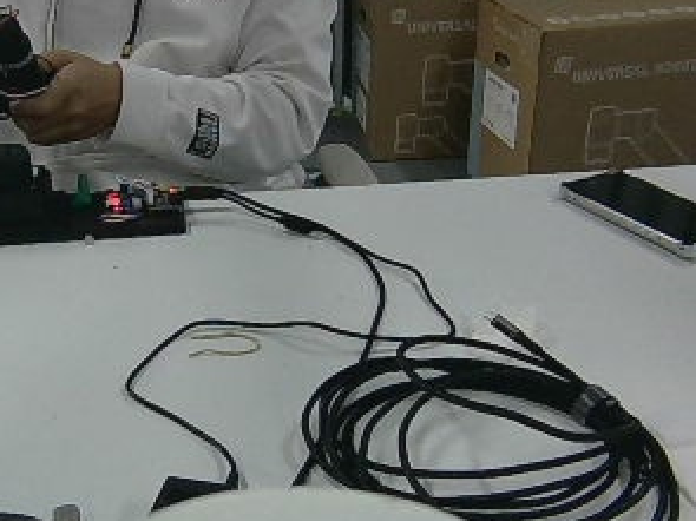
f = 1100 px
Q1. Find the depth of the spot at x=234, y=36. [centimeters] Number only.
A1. 135.3

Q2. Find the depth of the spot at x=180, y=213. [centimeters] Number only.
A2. 101.0

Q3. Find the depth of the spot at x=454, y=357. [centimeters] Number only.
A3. 81.8

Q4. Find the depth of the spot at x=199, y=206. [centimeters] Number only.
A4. 104.3

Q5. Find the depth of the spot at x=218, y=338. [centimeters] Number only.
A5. 83.9

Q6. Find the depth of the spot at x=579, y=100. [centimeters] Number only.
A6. 261.9

